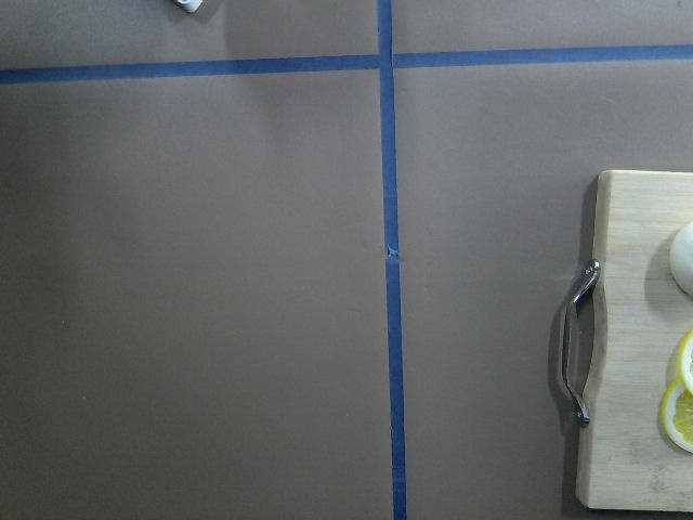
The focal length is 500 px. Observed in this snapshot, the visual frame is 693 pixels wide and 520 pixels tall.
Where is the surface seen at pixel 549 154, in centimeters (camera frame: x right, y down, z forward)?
(14.3, -7.7, 35.5)

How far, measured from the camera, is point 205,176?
357 mm

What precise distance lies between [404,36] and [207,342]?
258 mm

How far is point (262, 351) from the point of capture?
0.365 meters

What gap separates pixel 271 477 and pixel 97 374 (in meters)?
0.147

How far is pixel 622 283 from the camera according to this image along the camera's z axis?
0.345 meters

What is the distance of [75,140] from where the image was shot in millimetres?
355

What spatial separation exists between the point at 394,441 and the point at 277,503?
98 millimetres

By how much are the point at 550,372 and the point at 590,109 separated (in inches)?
7.42

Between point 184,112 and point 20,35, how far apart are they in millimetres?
127

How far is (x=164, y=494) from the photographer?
1.219 ft

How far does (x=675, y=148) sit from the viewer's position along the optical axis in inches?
13.95

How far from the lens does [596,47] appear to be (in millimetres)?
350

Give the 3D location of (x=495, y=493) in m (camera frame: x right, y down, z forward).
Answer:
(0.109, 0.170, 0.371)

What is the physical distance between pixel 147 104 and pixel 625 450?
414 mm

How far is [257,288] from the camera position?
0.362 metres

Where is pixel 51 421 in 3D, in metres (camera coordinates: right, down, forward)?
(-0.217, 0.117, 0.368)

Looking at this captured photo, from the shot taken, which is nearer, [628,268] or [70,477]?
[628,268]

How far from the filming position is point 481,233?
1.177ft
